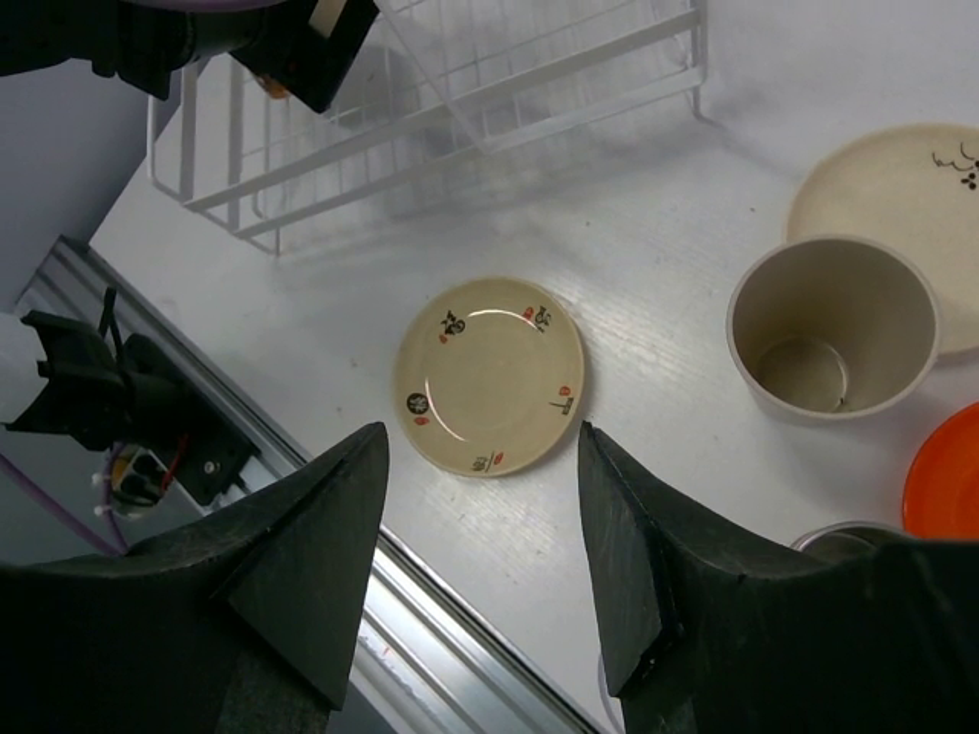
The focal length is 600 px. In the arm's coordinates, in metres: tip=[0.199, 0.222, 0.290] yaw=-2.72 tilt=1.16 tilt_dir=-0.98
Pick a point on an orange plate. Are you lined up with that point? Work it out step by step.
Orange plate: at (943, 477)
Going straight down, the gripper lands at: (648, 489)
Offset right in the picture ≈ 0.166 m
Offset up in the picture ≈ 0.002 m
Picture right, in the arm's axes = (cos(yaw), sin(yaw)) = (cos(-2.72), sin(-2.72)) = (-0.912, -0.409)
Picture up, in the arm's axes = (-sin(yaw), cos(yaw)) = (0.409, -0.912)
Move = offset right × picture right + offset up × picture up = 0.166 × (-0.912, -0.409) + 0.002 × (0.409, -0.912) = (-0.151, -0.070) m
Target = tip + move = (0.199, 0.222) + (-0.151, -0.070) = (0.048, 0.152) m
Length of the move = √((-0.151)² + (-0.070)²) = 0.166 m
Lined up (within 0.02 m)? 0.166 ≥ 0.02, so no
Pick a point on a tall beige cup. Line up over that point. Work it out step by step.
Tall beige cup: at (831, 314)
Going straight down, the gripper lands at: (648, 489)
Offset right in the picture ≈ 0.116 m
Offset up in the picture ≈ 0.095 m
Picture right, in the arm's axes = (cos(yaw), sin(yaw)) = (cos(-2.72), sin(-2.72)) = (-0.912, -0.409)
Picture up, in the arm's axes = (-sin(yaw), cos(yaw)) = (0.409, -0.912)
Move = offset right × picture right + offset up × picture up = 0.116 × (-0.912, -0.409) + 0.095 × (0.409, -0.912) = (-0.067, -0.134) m
Target = tip + move = (0.199, 0.222) + (-0.067, -0.134) = (0.132, 0.088) m
Length of the move = √((-0.067)² + (-0.134)²) = 0.150 m
Already lined up (within 0.02 m)? 0.150 ≥ 0.02, so no
